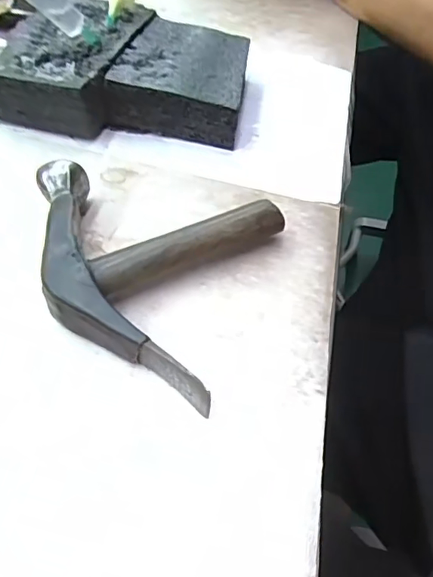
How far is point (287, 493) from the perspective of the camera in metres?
0.216

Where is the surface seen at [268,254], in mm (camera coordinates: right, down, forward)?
(30, -19, 303)

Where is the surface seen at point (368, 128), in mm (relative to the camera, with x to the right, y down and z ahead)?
(257, -267, 900)

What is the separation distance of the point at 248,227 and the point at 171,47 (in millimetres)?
174

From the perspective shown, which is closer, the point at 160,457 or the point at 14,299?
the point at 160,457

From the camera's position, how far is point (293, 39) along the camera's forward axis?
0.472 m

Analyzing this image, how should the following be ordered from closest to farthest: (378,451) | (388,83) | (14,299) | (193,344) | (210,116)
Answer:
(193,344) < (14,299) < (210,116) < (378,451) < (388,83)

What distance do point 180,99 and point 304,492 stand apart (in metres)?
0.255

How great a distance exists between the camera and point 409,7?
18.23 inches

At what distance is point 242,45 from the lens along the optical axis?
39.6 cm

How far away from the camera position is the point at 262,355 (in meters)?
0.258

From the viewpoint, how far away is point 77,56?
380mm

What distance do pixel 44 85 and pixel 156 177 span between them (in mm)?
87

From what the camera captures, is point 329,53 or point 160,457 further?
point 329,53

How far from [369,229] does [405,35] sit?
0.823 m

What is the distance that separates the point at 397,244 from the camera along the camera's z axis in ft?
2.586

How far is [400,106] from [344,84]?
0.440m

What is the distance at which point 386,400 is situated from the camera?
0.457 m

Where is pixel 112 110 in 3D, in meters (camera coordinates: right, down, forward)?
(-0.068, -0.116, 0.367)

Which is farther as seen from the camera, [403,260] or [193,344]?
[403,260]

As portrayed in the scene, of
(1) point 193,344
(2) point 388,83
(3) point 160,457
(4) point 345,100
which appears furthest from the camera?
(2) point 388,83

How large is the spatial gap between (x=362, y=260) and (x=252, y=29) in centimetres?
88.4

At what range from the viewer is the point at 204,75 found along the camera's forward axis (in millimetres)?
370
